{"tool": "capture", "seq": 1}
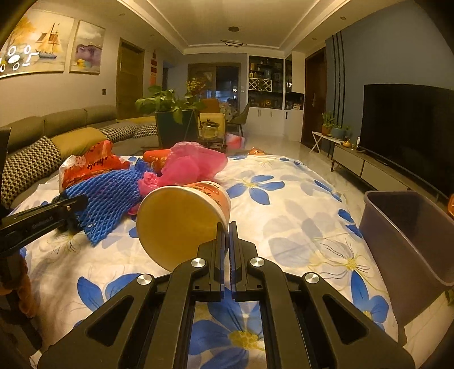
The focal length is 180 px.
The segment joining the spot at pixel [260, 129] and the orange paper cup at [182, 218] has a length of 16ft.
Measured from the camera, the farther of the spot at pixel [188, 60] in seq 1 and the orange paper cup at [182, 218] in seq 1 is the spot at pixel [188, 60] in seq 1.
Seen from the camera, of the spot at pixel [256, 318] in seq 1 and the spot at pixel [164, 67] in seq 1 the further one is the spot at pixel [164, 67] in seq 1.
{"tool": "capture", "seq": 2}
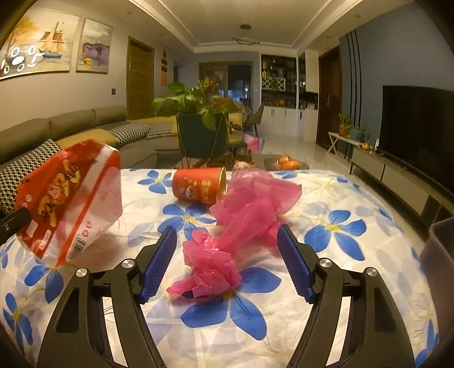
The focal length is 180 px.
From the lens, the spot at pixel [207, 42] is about 11ft away.
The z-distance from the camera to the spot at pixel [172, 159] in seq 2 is 5ft.
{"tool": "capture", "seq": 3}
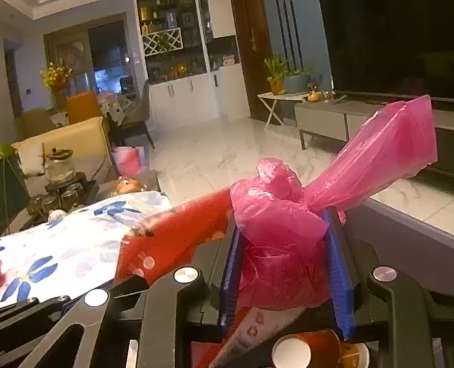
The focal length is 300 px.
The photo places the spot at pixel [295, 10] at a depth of 8ft.
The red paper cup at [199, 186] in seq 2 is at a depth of 1ft.
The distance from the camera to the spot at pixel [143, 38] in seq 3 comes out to 15ft.
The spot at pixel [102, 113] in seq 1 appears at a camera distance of 6ft.
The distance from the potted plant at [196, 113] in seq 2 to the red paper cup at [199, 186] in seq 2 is 1ft.
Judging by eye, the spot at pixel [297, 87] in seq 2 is 13ft from the camera.
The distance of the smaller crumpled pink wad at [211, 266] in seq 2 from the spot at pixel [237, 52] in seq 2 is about 17ft.
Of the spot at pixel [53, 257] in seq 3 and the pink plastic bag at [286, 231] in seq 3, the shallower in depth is the pink plastic bag at [286, 231] in seq 3.
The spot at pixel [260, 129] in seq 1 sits 15ft from the camera.
